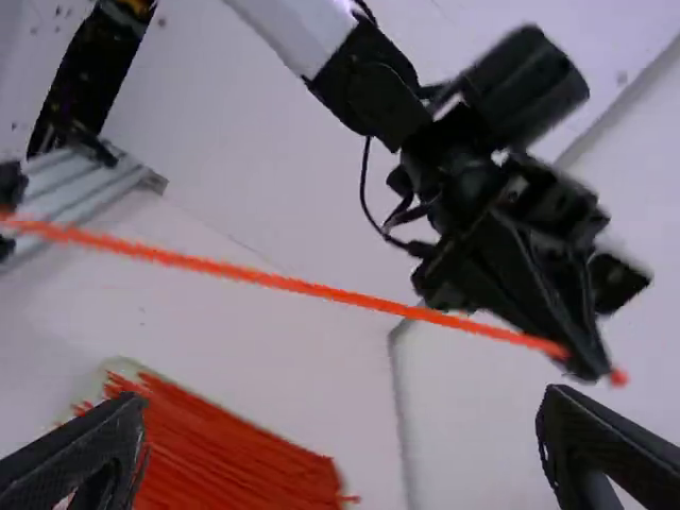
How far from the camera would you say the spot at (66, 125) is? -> The spot at (66, 125) sits about 749 millimeters away.
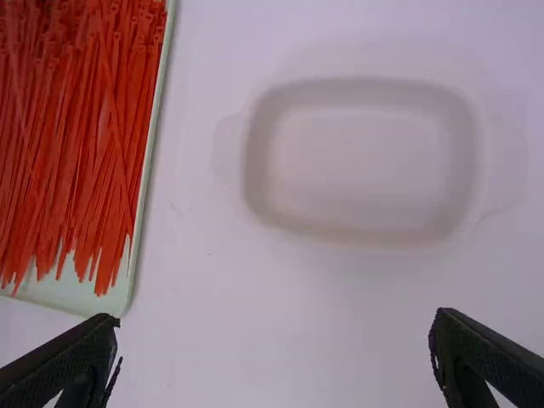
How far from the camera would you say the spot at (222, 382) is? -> The spot at (222, 382) sits about 317 millimeters away.
